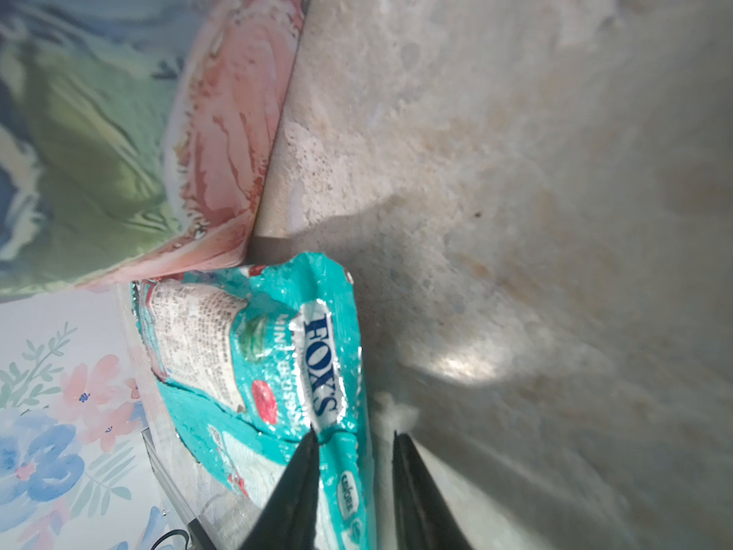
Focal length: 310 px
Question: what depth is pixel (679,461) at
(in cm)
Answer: approx. 5.9 cm

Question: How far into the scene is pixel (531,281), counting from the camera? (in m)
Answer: approx. 0.068 m

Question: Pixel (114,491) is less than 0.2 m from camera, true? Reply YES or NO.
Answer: NO

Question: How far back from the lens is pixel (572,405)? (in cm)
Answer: approx. 6.8 cm

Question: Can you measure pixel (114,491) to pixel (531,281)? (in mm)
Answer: approx. 708 mm

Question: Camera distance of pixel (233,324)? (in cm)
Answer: approx. 9.9 cm

